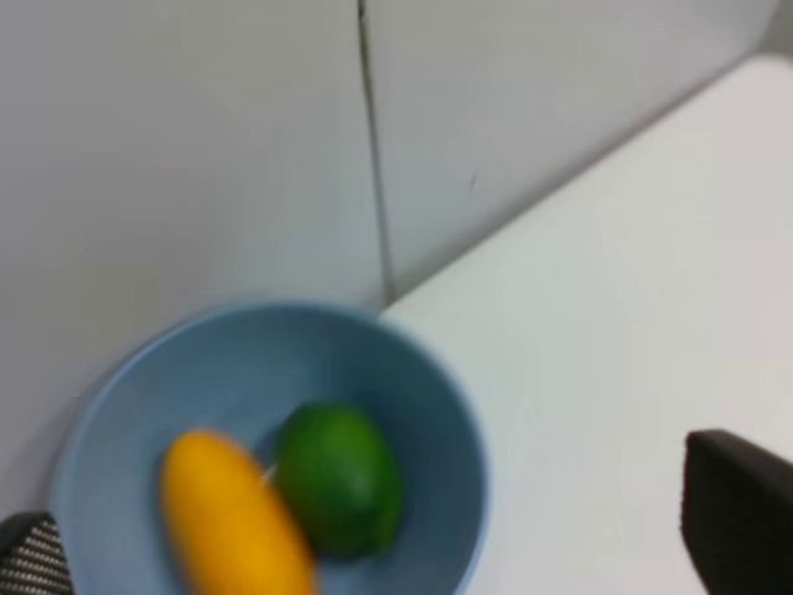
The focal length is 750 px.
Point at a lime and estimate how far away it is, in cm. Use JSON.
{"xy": [337, 474], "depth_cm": 37.9}
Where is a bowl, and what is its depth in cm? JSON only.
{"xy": [232, 371], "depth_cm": 43.0}
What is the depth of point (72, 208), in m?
0.323
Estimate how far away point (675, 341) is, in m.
0.493
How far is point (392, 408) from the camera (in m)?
0.428
